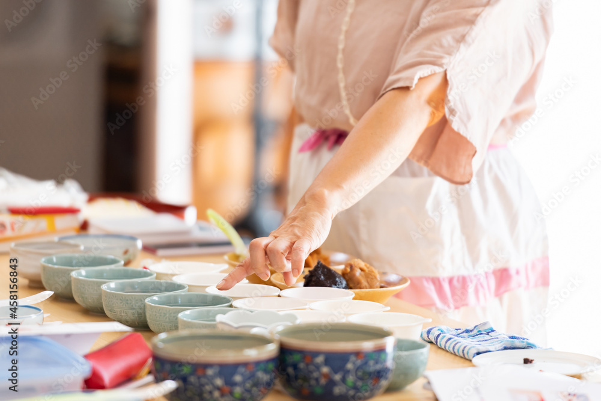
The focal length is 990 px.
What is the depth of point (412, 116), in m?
1.78
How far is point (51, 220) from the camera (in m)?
2.35
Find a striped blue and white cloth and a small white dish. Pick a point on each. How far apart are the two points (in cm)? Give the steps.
Striped blue and white cloth: pixel (474, 339), depth ≈ 145.2 cm
Small white dish: pixel (393, 323), depth ≈ 141.4 cm
Difference in the image plane ≈ 12.5 cm
Depth difference = 145.2 - 141.4 = 3.8 cm
Distance = sqrt(difference in the image plane^2 + depth difference^2) = sqrt(12.5^2 + 3.8^2) = 13.1 cm
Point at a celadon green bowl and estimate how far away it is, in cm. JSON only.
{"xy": [178, 305], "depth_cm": 148.4}
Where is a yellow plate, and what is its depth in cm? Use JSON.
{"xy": [358, 294], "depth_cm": 162.6}
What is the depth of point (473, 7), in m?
1.81
